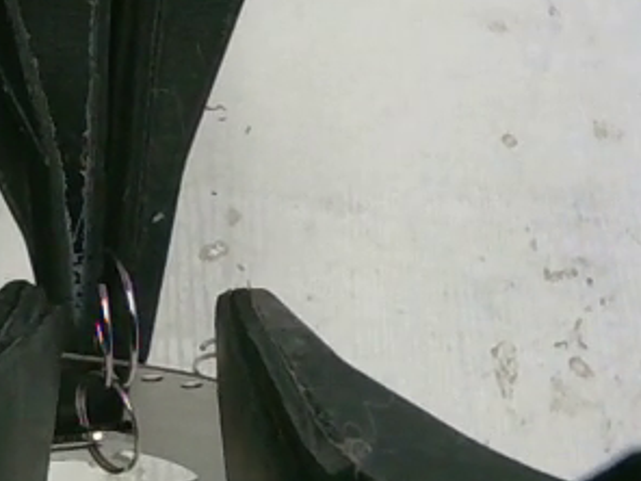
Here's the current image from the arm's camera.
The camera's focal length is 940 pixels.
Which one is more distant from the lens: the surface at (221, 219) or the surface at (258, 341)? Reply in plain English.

The surface at (221, 219) is farther.

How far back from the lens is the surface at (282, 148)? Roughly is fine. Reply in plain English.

Around 39 cm.

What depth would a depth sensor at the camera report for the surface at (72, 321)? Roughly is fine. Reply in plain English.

Somewhere near 16 cm.

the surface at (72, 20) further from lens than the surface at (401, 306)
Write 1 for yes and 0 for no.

0

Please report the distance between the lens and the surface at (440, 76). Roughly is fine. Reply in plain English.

About 43 cm.

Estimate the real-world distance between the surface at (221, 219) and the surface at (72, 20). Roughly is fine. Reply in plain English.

The distance is about 24 cm.

